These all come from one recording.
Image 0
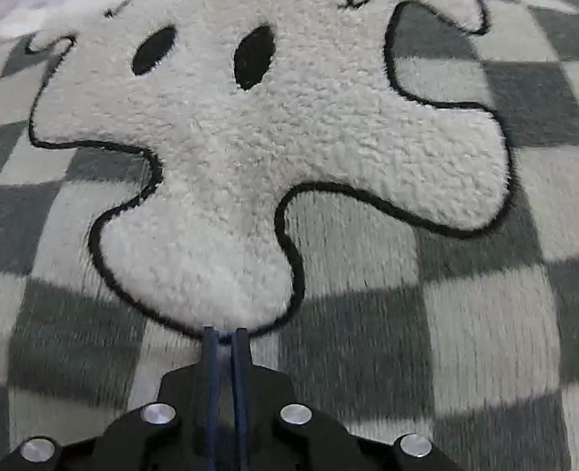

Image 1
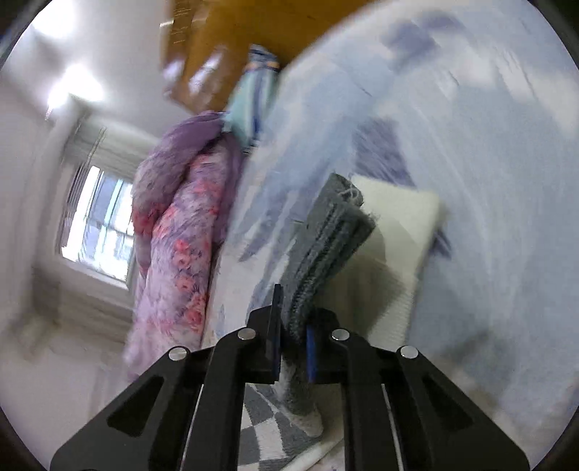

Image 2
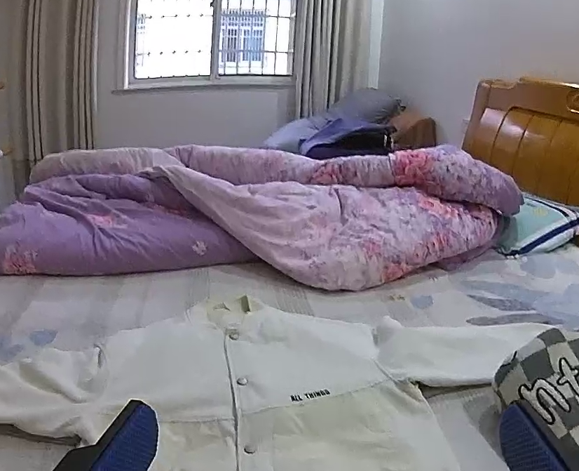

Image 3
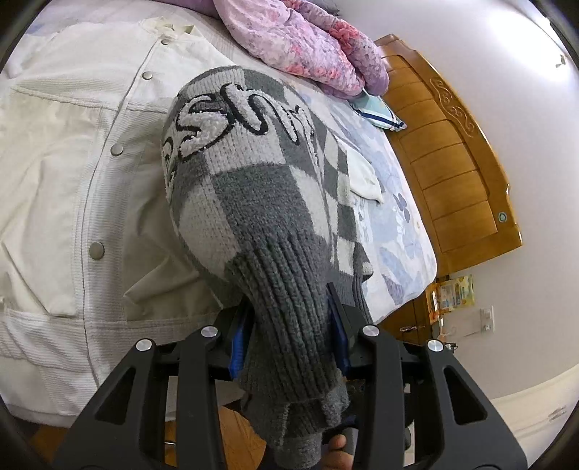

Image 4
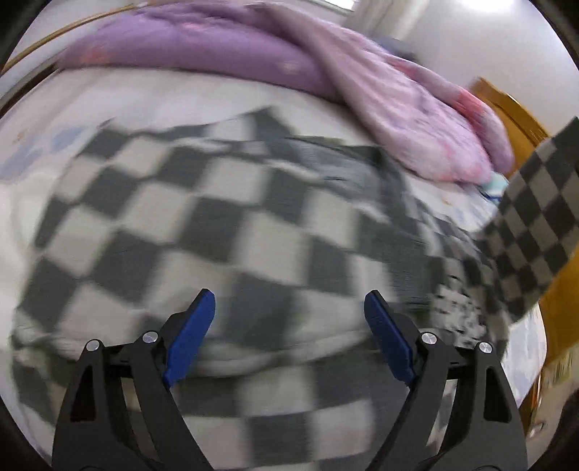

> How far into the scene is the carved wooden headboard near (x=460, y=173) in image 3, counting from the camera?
34.4 inches.
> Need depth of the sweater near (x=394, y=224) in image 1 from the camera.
6.3 inches.
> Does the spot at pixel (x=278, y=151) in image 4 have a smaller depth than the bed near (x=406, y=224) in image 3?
Yes.
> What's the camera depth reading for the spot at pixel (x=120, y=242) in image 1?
91.2 inches.
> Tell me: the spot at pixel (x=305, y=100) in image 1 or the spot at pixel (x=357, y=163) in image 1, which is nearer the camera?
The spot at pixel (x=357, y=163) in image 1.
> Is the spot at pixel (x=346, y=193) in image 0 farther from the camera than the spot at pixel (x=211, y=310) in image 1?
No.
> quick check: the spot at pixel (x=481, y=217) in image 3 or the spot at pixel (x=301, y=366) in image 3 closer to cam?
The spot at pixel (x=301, y=366) in image 3.
